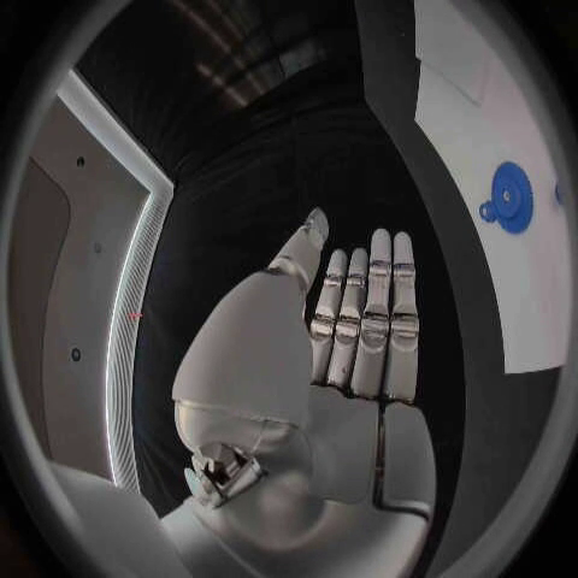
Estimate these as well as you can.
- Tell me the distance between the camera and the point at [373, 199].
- Around 63.6cm.
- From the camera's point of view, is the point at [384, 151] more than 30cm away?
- Yep.
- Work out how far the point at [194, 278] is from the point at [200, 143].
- Around 97.6cm.
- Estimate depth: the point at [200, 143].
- Around 107.6cm.
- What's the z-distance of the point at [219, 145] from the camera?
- Around 112.4cm.
